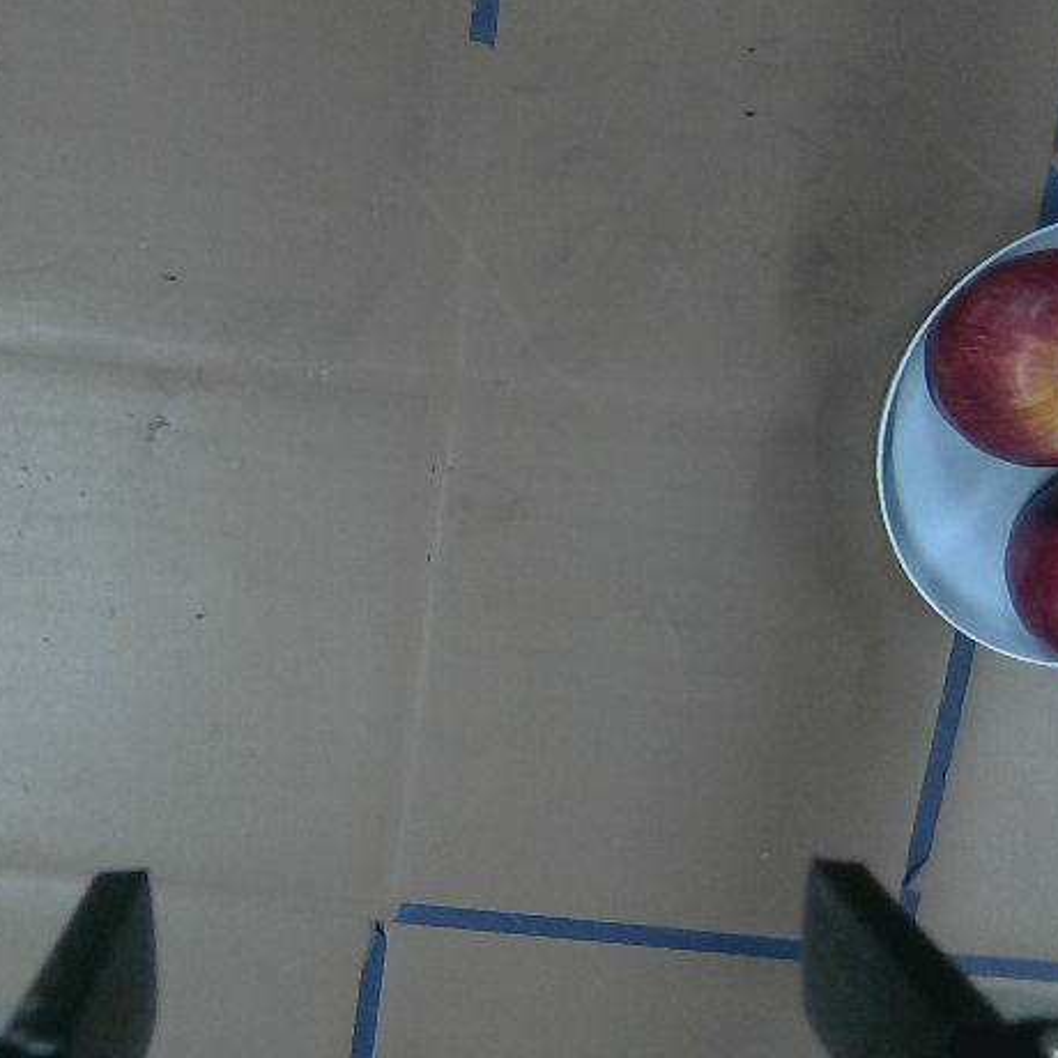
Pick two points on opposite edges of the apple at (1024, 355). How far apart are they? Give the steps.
True size ≈ 7.5 cm
Endpoints: (1024, 256), (1024, 463)
Size in pixels = 463 - 256 = 207 px
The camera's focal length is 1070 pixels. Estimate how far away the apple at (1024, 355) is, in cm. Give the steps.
Depth = focal length · true size / size in pixels = 1070 · 7.5 / 207 = 38.8 cm
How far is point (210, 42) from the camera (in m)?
0.419
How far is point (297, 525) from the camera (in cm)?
45.0
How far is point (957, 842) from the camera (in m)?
0.476
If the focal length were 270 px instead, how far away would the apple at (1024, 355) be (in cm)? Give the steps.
Depth = focal length · true size / size in pixels = 270 · 7.5 / 207 = 9.8 cm
